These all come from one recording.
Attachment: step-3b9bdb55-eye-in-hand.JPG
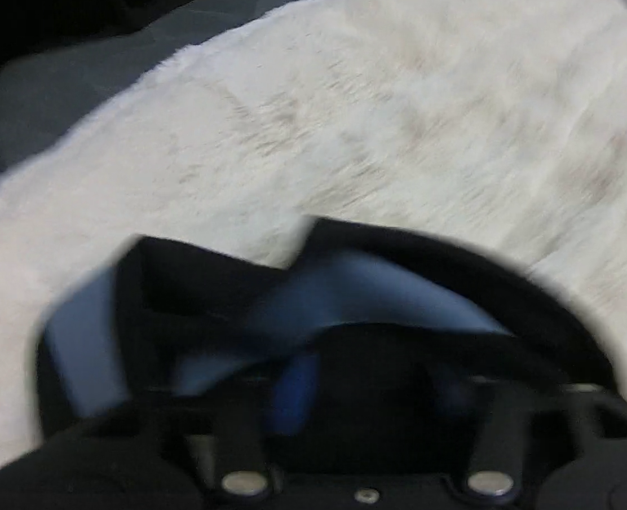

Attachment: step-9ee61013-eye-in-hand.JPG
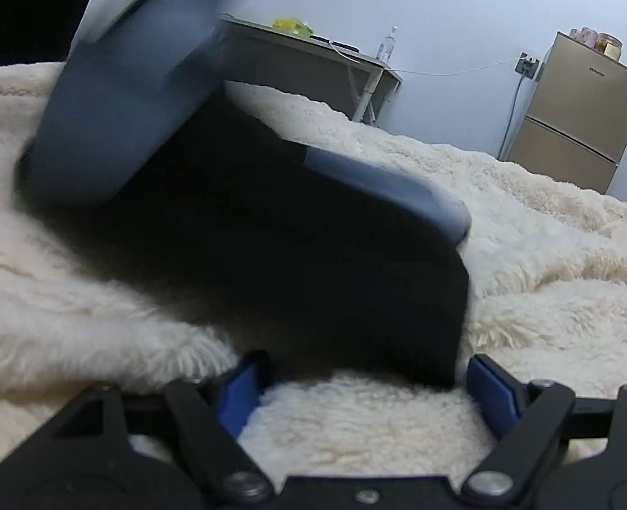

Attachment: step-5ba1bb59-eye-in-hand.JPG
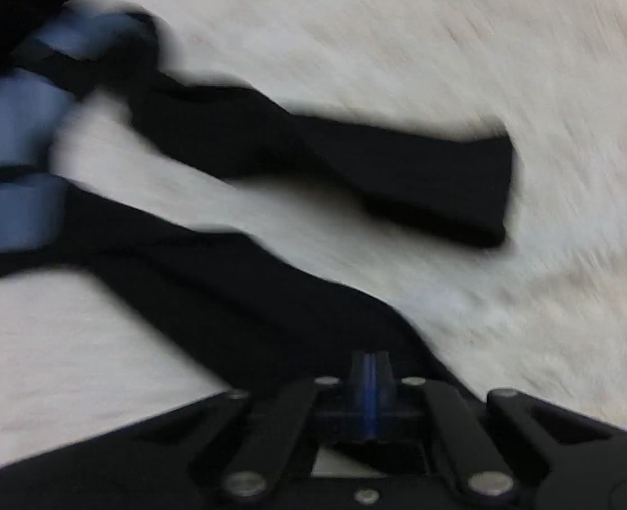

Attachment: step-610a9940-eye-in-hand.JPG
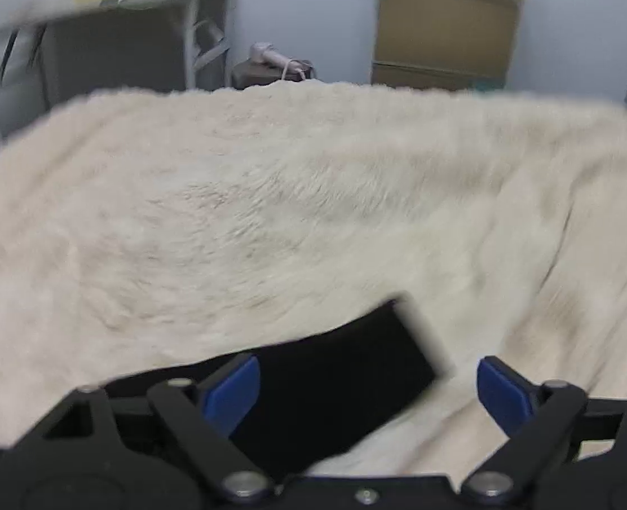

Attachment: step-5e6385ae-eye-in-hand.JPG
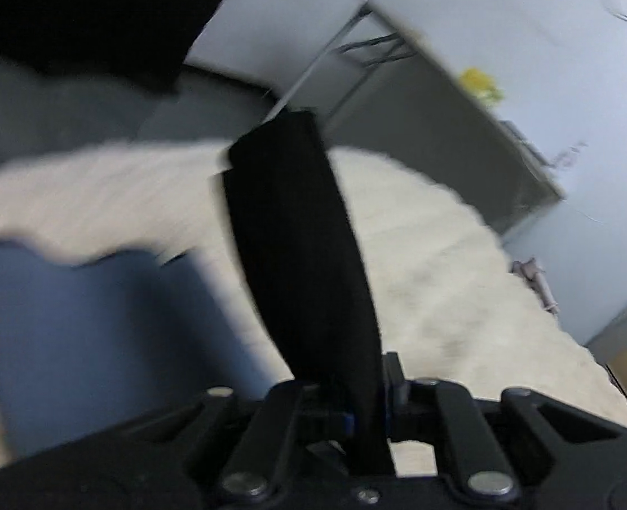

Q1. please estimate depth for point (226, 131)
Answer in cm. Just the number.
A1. 159.5

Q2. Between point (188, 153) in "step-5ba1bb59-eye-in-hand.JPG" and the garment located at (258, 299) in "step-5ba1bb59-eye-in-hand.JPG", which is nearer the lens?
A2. garment located at (258, 299) in "step-5ba1bb59-eye-in-hand.JPG"

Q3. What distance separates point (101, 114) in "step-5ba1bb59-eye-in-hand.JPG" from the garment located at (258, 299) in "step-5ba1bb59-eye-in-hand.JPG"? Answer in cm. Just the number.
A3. 21.9

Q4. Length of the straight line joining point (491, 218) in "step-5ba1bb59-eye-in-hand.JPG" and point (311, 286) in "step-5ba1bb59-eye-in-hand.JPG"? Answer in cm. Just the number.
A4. 11.1

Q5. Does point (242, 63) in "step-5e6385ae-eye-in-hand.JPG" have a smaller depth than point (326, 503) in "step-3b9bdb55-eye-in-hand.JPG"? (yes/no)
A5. no

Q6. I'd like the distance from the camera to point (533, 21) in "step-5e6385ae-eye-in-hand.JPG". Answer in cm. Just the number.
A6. 126.5

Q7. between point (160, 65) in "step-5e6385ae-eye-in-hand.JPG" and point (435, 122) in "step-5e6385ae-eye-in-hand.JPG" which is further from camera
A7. point (435, 122) in "step-5e6385ae-eye-in-hand.JPG"

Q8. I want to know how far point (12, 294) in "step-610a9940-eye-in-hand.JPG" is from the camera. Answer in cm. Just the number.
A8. 35.2

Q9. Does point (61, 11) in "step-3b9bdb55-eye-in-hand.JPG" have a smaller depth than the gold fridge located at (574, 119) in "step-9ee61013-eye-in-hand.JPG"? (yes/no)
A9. yes

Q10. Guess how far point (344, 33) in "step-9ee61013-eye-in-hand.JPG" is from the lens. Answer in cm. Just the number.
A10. 171.1

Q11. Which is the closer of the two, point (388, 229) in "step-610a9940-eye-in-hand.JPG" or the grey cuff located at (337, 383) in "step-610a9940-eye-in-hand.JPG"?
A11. grey cuff located at (337, 383) in "step-610a9940-eye-in-hand.JPG"

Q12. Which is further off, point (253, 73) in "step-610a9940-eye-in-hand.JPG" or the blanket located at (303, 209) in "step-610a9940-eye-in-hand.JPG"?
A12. point (253, 73) in "step-610a9940-eye-in-hand.JPG"

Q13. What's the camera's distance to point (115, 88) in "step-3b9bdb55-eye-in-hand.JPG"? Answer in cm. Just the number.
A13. 105.8

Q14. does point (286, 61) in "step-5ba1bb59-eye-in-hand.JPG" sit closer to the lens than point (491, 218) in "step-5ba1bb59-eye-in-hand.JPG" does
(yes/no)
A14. no

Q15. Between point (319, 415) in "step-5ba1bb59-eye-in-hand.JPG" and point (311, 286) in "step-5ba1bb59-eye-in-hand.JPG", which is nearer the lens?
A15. point (319, 415) in "step-5ba1bb59-eye-in-hand.JPG"

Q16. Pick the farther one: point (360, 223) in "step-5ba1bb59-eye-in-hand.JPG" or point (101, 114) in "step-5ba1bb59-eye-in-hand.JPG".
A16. point (101, 114) in "step-5ba1bb59-eye-in-hand.JPG"

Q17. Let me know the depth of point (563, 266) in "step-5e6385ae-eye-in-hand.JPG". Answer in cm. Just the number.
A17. 142.0

